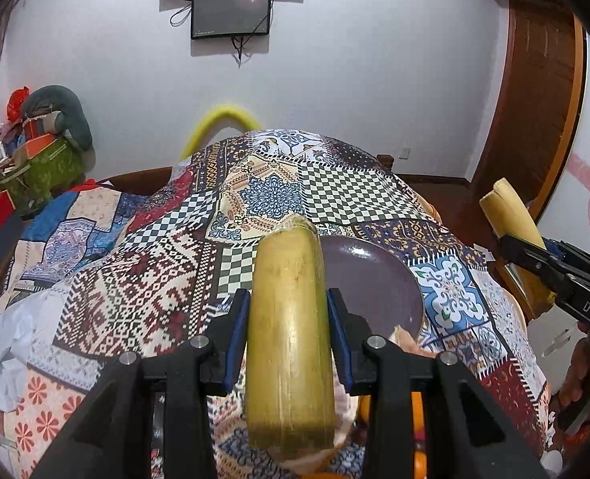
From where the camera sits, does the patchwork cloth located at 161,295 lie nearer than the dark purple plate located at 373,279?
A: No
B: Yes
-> B
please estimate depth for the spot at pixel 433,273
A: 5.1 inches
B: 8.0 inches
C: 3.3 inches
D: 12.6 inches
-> D
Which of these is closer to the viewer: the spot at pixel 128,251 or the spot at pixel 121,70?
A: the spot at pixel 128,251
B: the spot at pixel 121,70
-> A
